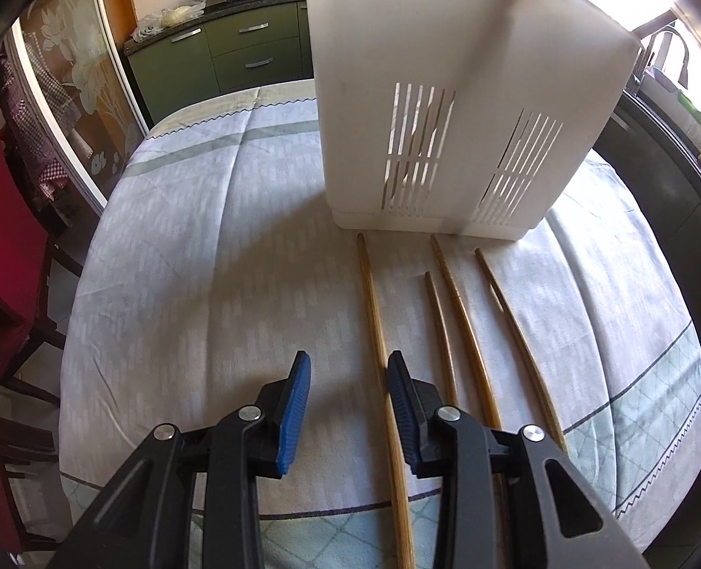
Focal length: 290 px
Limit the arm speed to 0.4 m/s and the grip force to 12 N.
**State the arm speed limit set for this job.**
The arm speed limit is 0.4 m/s.

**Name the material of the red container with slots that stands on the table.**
The slotted container is white, apparently plastic.

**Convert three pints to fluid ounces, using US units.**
Three US pints equal 48 US fluid ounces.

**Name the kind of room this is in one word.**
Kitchen

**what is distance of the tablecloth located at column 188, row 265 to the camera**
16.2 cm

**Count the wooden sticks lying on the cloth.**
Four sticks

